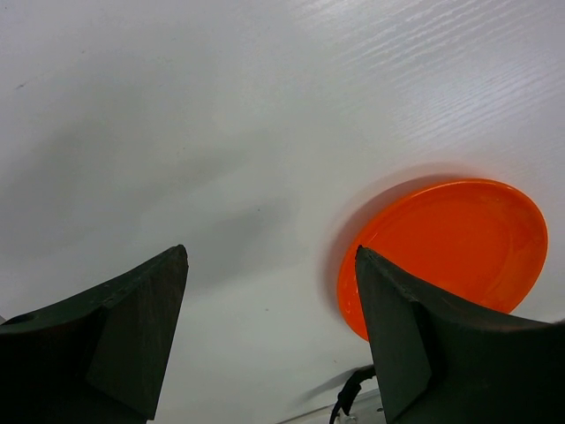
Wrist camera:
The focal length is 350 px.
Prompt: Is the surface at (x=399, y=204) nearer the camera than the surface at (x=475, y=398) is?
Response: No.

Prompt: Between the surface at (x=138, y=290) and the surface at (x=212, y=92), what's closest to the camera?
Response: surface at (x=138, y=290)

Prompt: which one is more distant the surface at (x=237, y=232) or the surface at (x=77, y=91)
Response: surface at (x=237, y=232)

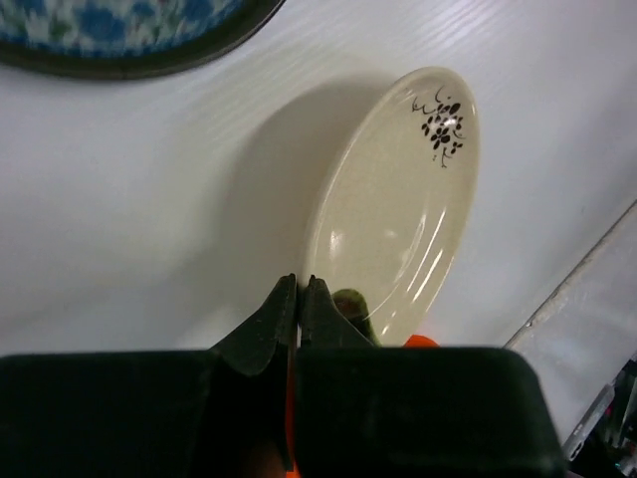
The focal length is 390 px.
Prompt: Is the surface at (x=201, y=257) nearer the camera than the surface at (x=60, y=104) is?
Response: No.

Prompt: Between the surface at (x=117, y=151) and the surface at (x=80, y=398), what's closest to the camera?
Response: surface at (x=80, y=398)

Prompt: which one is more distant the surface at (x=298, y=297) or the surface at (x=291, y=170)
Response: surface at (x=291, y=170)

